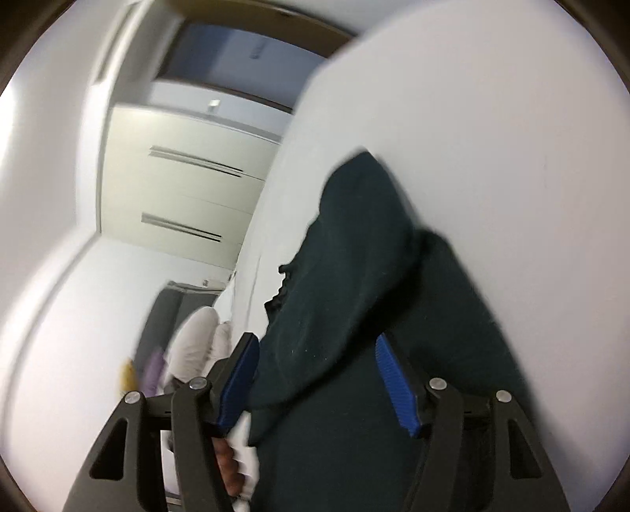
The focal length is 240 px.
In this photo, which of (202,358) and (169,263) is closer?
(202,358)

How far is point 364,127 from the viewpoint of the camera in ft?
0.90

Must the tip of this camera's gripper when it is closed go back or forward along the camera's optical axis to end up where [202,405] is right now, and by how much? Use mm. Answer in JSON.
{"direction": "back", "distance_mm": 62}

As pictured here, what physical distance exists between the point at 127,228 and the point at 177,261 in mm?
864

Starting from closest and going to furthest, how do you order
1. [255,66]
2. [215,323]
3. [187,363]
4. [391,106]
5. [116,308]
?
[391,106] < [187,363] < [215,323] < [116,308] < [255,66]

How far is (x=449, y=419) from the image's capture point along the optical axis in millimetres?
54

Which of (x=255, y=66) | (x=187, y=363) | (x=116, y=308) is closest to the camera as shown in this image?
(x=187, y=363)

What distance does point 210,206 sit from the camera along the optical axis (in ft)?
8.55

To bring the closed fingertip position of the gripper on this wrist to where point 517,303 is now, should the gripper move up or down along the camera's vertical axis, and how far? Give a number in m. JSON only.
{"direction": "up", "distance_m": 0.023}

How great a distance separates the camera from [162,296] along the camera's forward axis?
7.100ft

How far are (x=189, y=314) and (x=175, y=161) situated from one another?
5.484 ft

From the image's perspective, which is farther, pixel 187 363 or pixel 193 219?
pixel 193 219

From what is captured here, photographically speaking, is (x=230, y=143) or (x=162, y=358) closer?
(x=162, y=358)

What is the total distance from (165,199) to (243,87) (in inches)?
72.74

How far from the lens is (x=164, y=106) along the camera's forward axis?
6.614ft

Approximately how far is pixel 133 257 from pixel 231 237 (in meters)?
1.35

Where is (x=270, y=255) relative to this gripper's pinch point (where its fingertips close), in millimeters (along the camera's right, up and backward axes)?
(-121, 81, -522)

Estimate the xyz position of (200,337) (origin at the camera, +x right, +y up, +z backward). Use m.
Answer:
(-0.563, -0.325, -1.068)

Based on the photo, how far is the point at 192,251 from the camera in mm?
2882

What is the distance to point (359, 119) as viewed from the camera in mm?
293

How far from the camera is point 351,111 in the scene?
333 millimetres

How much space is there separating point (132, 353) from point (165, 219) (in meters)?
1.66

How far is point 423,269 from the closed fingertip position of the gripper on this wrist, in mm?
74

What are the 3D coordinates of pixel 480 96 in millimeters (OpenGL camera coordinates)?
(112, 118, -101)

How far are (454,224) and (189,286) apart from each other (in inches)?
108.02

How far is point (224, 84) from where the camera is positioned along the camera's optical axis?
241.0 cm

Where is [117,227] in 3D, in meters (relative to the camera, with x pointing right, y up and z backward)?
(-2.581, 0.578, -2.336)
